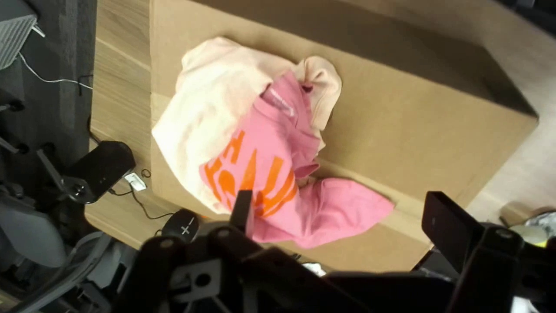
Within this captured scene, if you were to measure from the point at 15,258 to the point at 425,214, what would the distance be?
2.927 metres

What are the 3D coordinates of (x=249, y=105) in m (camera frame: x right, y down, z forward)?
(-0.036, -0.063, 0.378)

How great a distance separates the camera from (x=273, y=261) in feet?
0.303

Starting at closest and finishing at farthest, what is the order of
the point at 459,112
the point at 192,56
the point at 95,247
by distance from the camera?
the point at 459,112, the point at 192,56, the point at 95,247

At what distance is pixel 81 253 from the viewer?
1.878m

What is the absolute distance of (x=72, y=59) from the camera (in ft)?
5.829

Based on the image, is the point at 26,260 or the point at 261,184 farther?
the point at 26,260

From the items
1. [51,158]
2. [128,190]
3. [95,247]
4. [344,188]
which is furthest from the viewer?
[51,158]

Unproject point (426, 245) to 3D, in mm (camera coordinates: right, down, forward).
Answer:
(216, 128, 467)

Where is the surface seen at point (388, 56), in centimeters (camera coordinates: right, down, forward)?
(12.9, -11.9, 37.3)

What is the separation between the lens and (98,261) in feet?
5.576

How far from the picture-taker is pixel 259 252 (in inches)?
3.87

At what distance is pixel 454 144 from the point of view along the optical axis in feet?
1.220

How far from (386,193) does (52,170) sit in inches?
99.77

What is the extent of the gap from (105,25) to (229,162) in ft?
1.835

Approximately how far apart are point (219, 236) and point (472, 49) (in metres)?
0.551

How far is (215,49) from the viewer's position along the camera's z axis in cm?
37.0

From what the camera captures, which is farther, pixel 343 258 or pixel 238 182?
pixel 343 258

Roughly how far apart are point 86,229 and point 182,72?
2.790 metres

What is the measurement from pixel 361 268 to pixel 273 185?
0.273m

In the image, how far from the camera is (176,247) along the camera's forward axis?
0.348 feet

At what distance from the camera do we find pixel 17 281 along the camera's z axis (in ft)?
7.533

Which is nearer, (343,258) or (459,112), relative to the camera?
(459,112)
